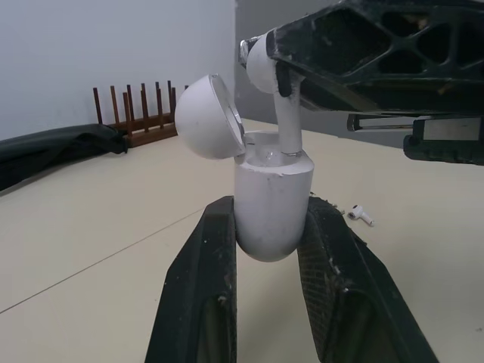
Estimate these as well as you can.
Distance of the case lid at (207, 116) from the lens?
2.7in

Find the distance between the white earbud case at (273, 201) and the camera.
2.9in

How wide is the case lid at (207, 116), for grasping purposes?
0.6in

